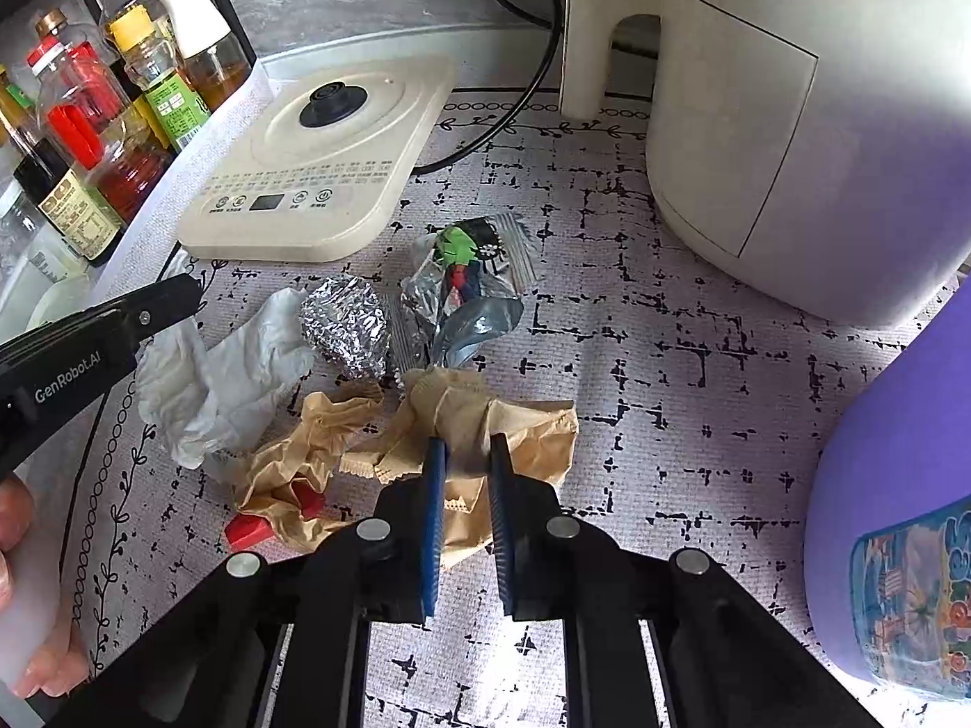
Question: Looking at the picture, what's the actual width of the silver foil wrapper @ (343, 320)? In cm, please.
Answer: It's about 3.8 cm across.

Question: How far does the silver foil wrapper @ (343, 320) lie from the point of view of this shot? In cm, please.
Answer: I'd say 17.4 cm.

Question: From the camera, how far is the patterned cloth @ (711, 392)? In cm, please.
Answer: The depth is 17.2 cm.

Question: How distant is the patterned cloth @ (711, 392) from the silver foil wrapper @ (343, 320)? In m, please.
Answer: Around 0.167 m, point to point.

